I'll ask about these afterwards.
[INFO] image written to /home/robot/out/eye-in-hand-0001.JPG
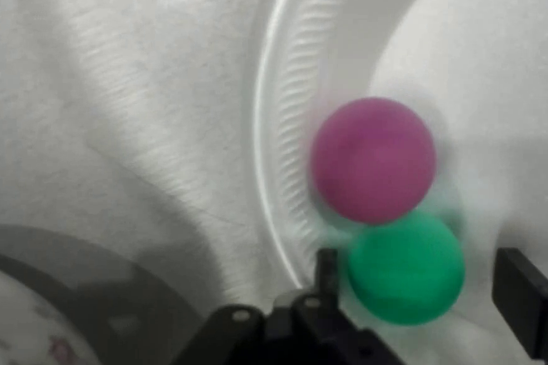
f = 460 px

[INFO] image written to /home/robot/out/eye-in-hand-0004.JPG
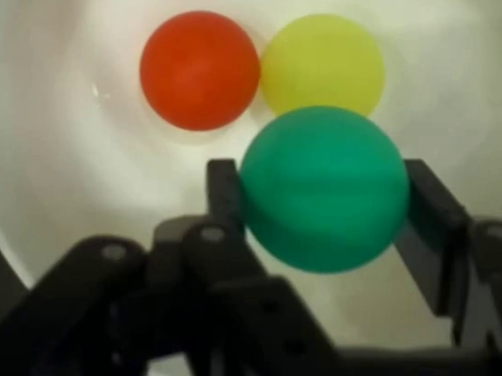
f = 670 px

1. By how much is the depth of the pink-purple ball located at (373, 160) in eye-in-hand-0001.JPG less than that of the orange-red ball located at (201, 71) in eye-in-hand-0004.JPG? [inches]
2.8 inches
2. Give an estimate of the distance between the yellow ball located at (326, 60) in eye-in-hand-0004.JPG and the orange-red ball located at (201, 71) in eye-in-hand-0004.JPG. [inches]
1.6 inches
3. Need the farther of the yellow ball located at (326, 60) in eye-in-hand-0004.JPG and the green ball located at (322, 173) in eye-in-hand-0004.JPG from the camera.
the yellow ball
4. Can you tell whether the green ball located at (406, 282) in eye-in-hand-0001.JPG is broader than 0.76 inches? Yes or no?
yes
